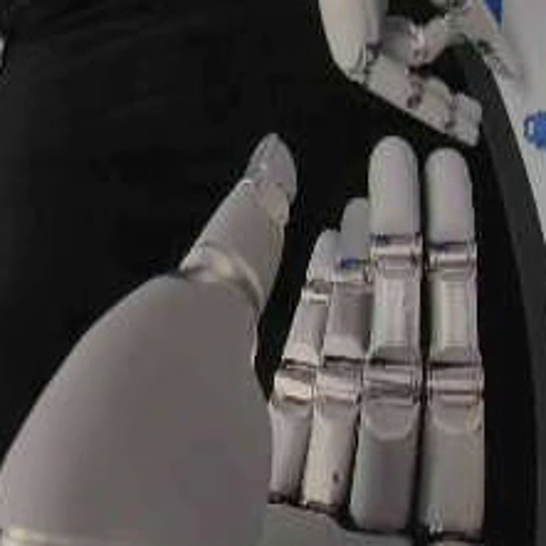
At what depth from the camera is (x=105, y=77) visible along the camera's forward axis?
97.3 centimetres

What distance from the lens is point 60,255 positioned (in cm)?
73.9

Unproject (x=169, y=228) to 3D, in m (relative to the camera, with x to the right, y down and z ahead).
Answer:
(-0.229, -0.082, 0.725)

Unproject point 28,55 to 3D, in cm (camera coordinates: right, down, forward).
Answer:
(-108.5, -83.2, 116.4)

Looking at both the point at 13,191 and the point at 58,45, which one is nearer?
the point at 13,191

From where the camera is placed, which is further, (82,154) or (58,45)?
(58,45)

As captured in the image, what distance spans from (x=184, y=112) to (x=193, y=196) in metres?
0.237

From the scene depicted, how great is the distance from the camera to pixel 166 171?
78.3 cm

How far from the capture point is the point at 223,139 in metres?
0.792

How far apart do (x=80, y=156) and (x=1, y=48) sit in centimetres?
110.7

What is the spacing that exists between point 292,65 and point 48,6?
4.216ft

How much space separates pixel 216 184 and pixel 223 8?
61.0cm

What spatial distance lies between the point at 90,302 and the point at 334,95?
706 mm

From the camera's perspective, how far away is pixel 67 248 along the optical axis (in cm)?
74.5

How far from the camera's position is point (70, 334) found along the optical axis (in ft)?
2.172

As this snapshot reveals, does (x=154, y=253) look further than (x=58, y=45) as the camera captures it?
No

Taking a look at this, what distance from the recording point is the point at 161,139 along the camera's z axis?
82.5cm

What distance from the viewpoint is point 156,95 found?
891 mm

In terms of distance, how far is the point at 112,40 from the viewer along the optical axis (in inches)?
41.43

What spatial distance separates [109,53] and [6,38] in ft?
2.869

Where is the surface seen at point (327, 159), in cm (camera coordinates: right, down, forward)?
(12.2, -20.1, 73.0)
